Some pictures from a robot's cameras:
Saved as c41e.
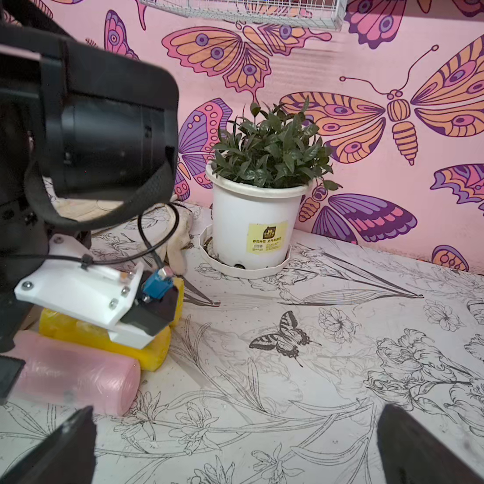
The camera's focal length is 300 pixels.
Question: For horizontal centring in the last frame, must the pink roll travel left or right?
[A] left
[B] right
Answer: [B] right

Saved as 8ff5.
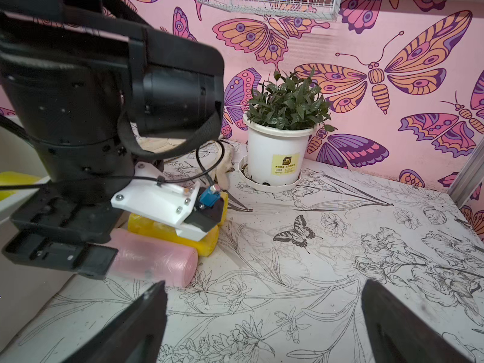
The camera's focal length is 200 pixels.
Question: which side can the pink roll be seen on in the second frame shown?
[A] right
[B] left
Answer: [B] left

